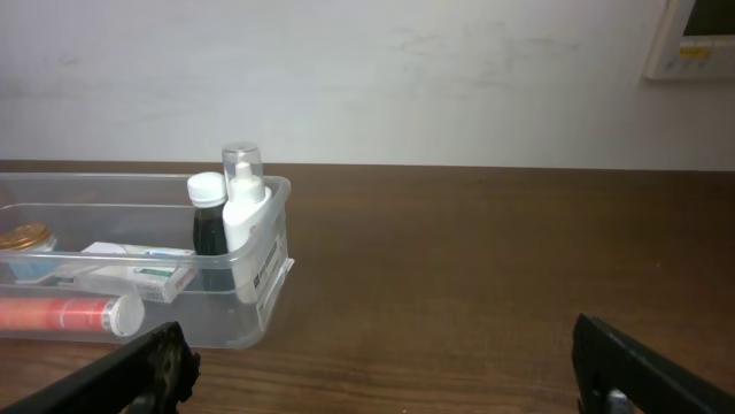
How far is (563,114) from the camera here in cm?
56.5

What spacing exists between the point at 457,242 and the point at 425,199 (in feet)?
0.351

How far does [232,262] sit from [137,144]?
54.1cm

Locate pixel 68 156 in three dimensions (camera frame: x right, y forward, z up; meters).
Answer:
(-0.554, 0.691, 0.091)

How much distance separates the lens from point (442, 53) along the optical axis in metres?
0.541

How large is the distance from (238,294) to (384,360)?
0.123 m

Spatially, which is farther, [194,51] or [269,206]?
[194,51]

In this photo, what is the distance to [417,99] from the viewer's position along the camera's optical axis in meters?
0.579

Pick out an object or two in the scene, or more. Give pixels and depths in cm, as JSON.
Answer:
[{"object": "white wall fixture", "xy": [695, 41], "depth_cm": 48.8}]

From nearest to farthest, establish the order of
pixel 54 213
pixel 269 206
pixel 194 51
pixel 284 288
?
pixel 269 206 → pixel 284 288 → pixel 54 213 → pixel 194 51

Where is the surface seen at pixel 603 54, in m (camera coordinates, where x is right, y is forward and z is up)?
(0.335, 0.516, 0.211)

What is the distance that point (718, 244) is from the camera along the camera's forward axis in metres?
0.415

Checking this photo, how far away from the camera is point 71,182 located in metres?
0.380

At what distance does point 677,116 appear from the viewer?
1.795 feet

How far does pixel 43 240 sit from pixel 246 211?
237 millimetres

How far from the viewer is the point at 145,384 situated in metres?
0.078

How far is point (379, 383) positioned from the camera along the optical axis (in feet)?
0.905
